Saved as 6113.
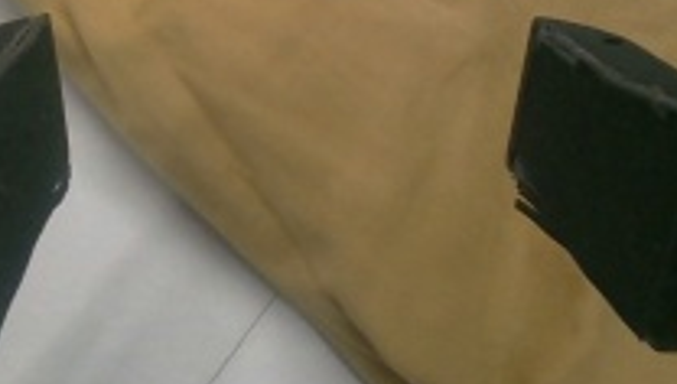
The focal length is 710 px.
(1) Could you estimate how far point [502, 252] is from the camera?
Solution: 6.7 inches
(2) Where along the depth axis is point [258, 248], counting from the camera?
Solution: 6.2 inches
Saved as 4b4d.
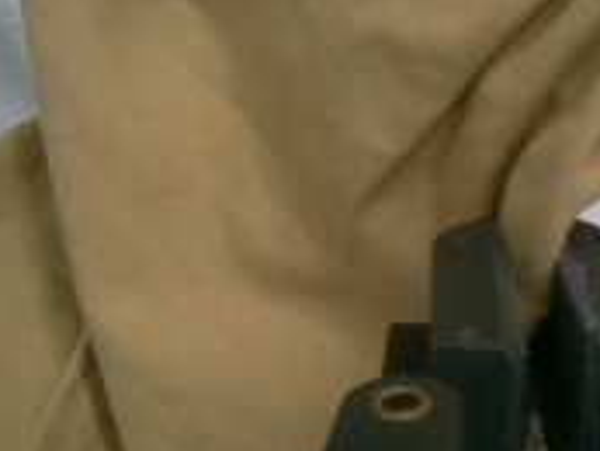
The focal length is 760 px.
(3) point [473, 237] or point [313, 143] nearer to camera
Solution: point [473, 237]
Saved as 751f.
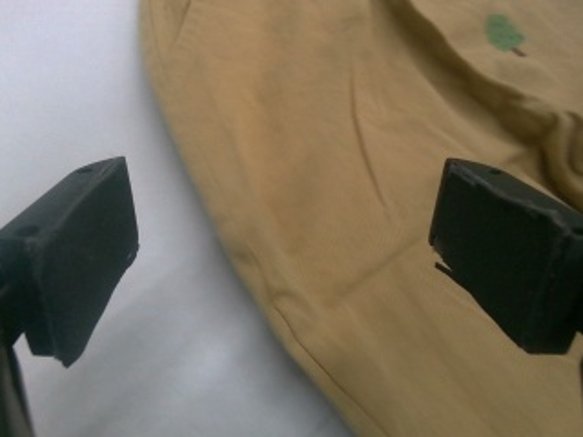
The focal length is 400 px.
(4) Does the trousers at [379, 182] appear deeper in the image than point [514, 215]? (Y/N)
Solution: Y
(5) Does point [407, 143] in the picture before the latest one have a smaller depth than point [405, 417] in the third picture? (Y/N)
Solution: Y
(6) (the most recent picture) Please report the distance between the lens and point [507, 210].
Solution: 3.3 inches
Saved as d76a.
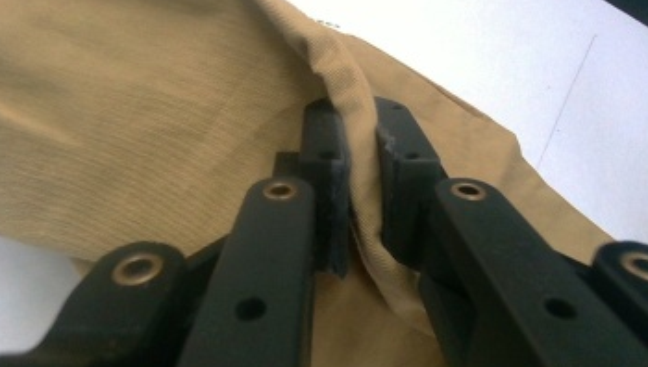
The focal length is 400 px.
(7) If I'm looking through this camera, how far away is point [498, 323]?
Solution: 2.2 inches
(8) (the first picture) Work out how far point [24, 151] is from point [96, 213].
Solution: 2.7 inches
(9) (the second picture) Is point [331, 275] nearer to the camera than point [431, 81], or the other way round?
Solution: point [431, 81]
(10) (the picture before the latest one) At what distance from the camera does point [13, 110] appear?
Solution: 5.9 inches
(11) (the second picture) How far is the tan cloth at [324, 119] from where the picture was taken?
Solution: 4.9 inches
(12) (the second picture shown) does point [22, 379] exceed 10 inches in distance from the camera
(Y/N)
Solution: N
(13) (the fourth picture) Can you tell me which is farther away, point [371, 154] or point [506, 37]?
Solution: point [506, 37]
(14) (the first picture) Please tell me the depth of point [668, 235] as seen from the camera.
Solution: 3.4 inches
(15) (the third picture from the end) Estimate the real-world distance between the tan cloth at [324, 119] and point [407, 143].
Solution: 0.7 inches
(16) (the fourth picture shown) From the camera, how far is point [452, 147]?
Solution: 8.2 inches
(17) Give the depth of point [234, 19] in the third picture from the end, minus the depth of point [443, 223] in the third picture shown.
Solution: 1.7 inches
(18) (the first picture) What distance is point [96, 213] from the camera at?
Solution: 6.2 inches
